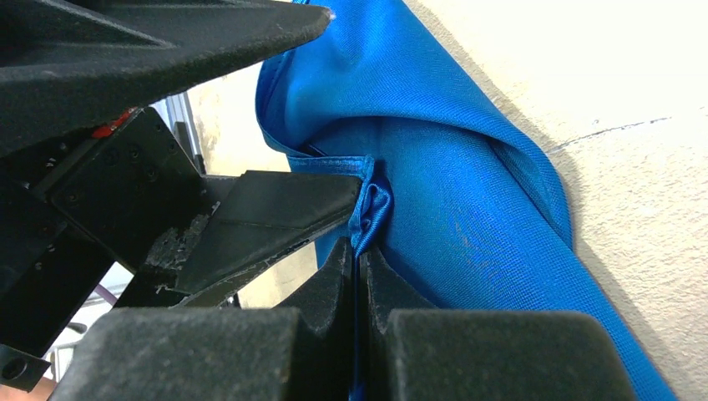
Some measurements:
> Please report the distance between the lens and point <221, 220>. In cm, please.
14.4 cm
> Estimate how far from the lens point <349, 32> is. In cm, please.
13.7 cm
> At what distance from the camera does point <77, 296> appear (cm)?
13.0 cm
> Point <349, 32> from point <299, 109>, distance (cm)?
3.5 cm
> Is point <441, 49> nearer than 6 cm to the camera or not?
nope
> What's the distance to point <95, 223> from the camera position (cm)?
12.2 cm
